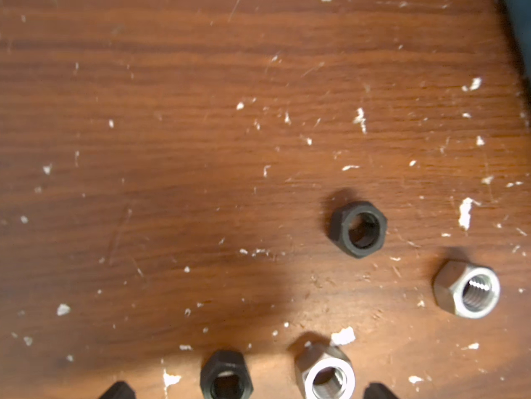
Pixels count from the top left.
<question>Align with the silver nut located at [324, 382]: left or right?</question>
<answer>right</answer>
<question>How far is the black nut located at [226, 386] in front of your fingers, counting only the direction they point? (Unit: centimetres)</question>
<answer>2</answer>
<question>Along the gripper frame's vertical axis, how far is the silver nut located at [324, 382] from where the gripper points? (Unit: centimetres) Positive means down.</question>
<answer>3</answer>
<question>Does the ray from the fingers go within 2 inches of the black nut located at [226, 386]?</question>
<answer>Yes</answer>
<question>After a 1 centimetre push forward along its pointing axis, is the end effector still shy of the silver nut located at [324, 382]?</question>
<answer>Yes</answer>
